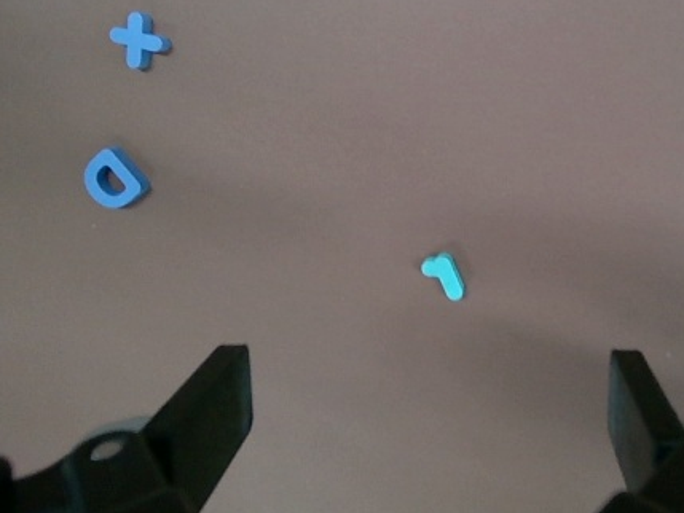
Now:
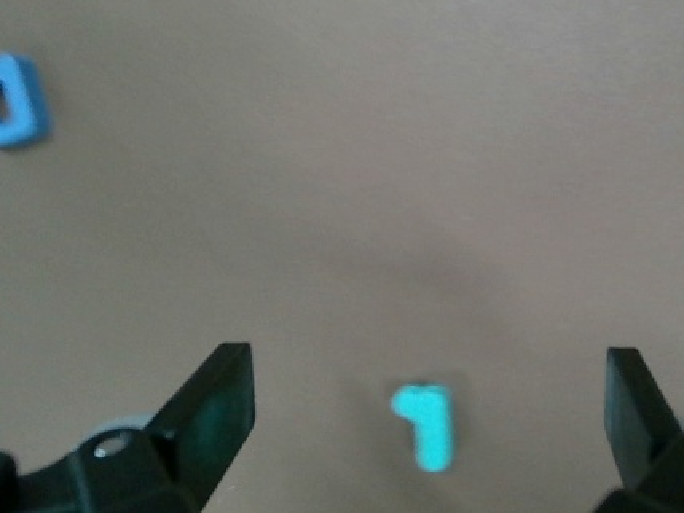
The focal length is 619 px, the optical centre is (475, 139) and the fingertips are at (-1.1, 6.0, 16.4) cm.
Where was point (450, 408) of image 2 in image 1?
[456, 264]
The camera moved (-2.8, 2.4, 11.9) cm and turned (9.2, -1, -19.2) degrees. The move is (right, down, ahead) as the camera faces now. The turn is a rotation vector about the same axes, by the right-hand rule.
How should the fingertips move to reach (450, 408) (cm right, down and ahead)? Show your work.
In image 1: (456, 264)
Lens distortion: small
Without the rotation = (456, 264) rotated by (-9.2, 1, 19.2) degrees = (407, 357)
Shift in y = 357 - 408 = -51 px
Pixels from centre = 357 - 139 = 218 px
Depth = (focal length × move down - pixels from centre × move ahead) / shift = (619 × 2.4 - 218 × 11.9) / (-51) = (1485.6 - 2594.2) / (-51) = -1108.6 / (-51) = 21.7 cm
Right of the camera = (x - centre x) × depth / focal length = (450 - 475) × 21.7 / 619 = -0.9 cm
Down from the camera = (y - centre y) × depth / focal length = (408 - 139) × 21.7 / 619 = 9.4 cm
From the fingertips = (right, down, depth) - fingertips = (-0.9, 9.4, 21.7) - (-1.1, 6.0, 16.4) = (0.2, 3.4, 5.3) cm
Between the fingers? no
